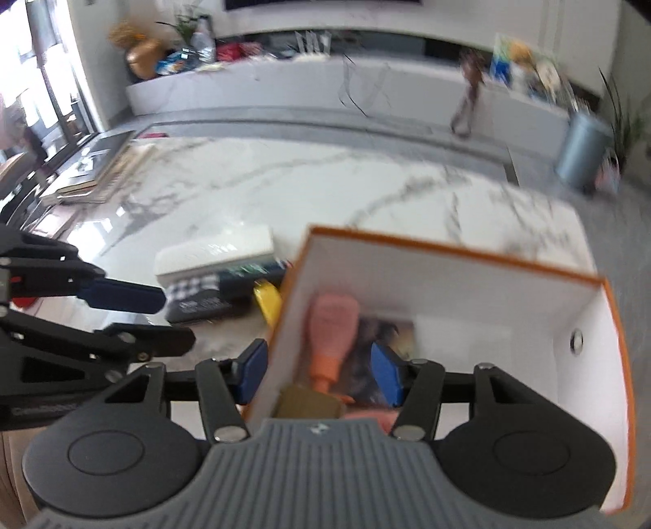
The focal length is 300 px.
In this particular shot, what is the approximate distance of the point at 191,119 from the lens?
1734 millimetres

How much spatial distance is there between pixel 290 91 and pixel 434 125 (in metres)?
0.850

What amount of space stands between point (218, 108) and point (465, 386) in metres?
2.196

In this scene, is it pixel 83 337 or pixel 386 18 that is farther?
pixel 386 18

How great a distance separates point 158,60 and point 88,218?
6.910ft

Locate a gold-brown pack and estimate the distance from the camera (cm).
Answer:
(307, 403), 21.4 cm

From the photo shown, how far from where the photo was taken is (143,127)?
5.978 ft

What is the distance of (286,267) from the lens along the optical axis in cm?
31.5

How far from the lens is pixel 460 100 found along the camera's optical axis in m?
1.266

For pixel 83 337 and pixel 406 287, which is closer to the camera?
pixel 83 337

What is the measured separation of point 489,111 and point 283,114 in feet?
3.791

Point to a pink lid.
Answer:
(370, 415)

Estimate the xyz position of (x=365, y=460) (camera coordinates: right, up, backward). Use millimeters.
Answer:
(8, -31, -45)

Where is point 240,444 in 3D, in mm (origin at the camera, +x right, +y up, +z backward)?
(-15, -31, -49)

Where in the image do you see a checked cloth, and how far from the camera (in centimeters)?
(191,285), 33.4 centimeters

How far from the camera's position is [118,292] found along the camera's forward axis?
147 mm

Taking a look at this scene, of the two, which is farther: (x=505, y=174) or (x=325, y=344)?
(x=505, y=174)

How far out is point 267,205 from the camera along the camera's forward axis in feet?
1.469

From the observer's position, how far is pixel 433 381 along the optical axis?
83mm

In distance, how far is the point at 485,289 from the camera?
250 millimetres

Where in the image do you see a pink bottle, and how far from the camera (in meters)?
[332, 326], 0.271 meters
